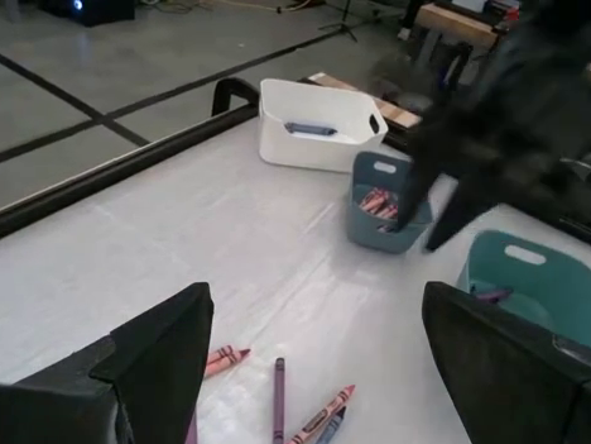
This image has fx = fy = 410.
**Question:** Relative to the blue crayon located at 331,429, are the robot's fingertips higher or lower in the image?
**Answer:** Higher

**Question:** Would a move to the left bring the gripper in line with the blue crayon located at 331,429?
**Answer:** No

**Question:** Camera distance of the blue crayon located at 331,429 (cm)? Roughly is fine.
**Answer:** 36 cm

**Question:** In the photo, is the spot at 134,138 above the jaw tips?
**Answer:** Yes

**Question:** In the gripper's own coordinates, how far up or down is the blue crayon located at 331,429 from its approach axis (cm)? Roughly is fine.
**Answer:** 23 cm down

